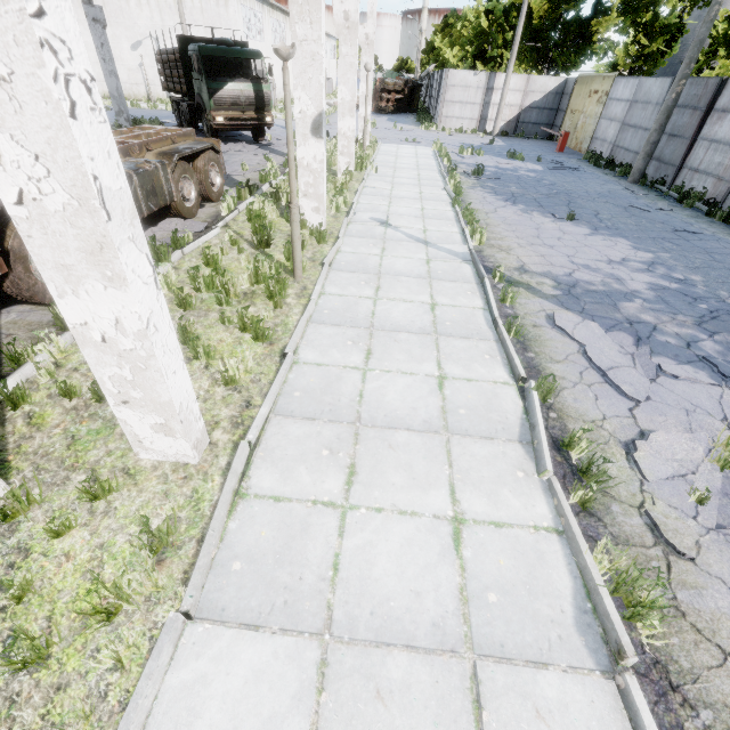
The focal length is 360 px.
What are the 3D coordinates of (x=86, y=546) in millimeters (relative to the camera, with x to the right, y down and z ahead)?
(-2235, 1458, 2926)

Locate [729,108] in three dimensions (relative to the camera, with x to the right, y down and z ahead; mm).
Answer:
(12707, -8928, 12727)

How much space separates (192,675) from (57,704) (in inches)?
30.8

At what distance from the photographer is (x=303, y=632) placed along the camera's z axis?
2.56 meters

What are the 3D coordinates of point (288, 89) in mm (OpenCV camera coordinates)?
(-1075, -3847, 5098)

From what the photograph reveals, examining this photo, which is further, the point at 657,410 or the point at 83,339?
the point at 657,410

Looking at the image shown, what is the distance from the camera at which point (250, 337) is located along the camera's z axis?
16.9 ft

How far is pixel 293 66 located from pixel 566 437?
26.8ft

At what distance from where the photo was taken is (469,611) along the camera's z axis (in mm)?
2721

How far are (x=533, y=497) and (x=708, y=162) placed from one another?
17103mm

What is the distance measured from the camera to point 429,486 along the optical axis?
3.54 meters

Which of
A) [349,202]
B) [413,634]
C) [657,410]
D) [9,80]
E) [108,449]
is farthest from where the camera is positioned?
[349,202]

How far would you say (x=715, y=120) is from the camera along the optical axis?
1324 centimetres

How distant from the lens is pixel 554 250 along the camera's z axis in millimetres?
8891

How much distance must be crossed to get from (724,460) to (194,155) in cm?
1189

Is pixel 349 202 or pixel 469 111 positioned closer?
pixel 349 202

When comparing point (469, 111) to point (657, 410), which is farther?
point (469, 111)

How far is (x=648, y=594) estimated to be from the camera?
261cm

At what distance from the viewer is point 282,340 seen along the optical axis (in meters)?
5.30

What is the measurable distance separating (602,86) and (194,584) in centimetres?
2975

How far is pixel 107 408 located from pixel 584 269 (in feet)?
29.7

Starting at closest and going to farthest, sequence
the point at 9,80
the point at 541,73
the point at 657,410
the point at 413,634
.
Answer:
the point at 9,80 → the point at 413,634 → the point at 657,410 → the point at 541,73

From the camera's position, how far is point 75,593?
2668 mm
